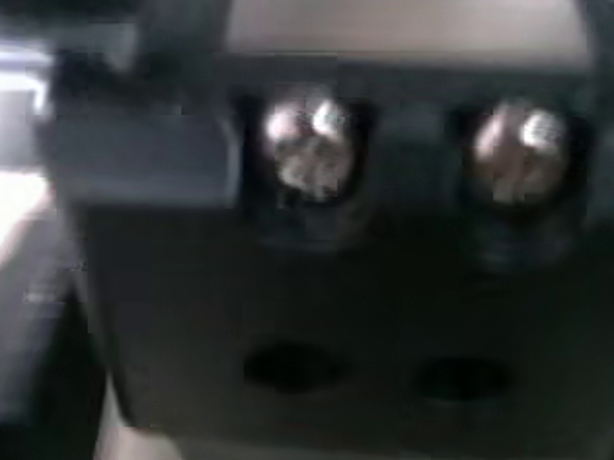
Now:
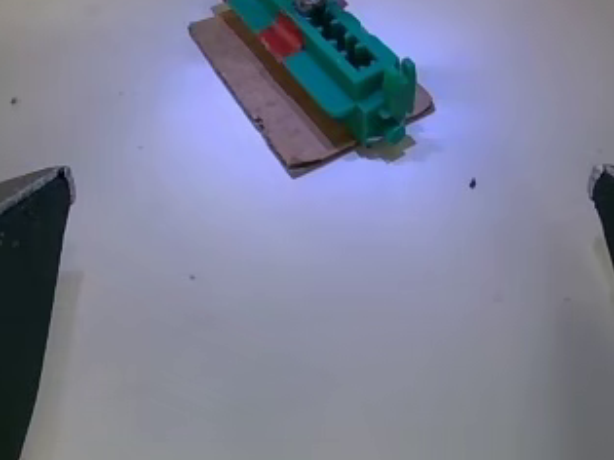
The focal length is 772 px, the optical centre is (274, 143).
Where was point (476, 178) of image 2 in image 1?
out of view
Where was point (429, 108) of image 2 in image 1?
out of view
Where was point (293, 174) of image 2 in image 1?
out of view
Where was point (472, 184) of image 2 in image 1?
out of view
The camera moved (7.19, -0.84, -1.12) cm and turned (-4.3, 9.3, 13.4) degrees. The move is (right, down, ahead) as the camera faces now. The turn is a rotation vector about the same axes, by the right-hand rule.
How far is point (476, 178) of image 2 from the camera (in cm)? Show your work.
In image 1: out of view, so can't triangulate
Estimated depth: about 12.2 cm
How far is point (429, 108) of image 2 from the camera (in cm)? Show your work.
In image 1: out of view, so can't triangulate
Estimated depth: about 13.3 cm
